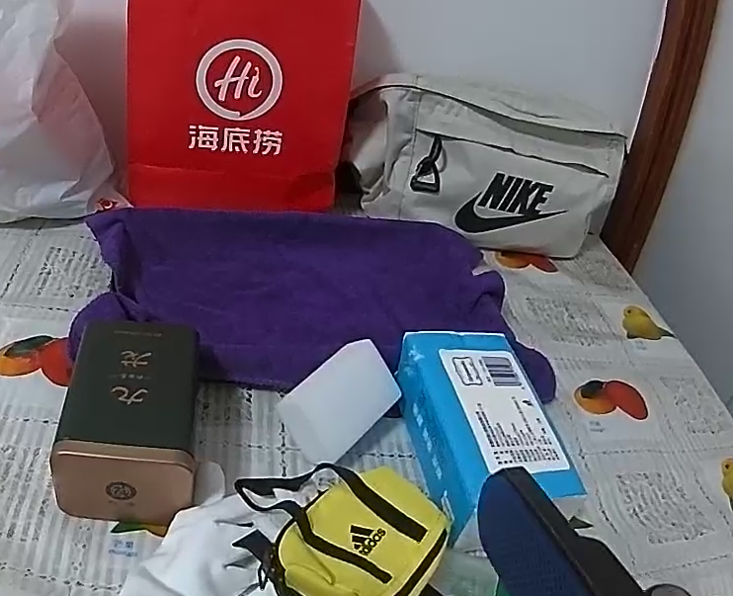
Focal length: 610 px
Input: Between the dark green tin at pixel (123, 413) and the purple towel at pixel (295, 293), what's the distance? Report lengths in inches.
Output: Around 10.1 in, point to point.
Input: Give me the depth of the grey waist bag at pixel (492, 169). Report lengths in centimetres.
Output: Roughly 66.3 cm.
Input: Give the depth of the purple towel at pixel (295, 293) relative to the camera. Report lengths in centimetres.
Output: It's 55.5 cm away.
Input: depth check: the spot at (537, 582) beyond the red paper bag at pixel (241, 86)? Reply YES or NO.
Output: NO
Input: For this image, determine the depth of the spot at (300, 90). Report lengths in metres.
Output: The depth is 0.586 m.
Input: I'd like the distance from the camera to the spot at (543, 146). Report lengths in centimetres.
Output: 68.4 cm.
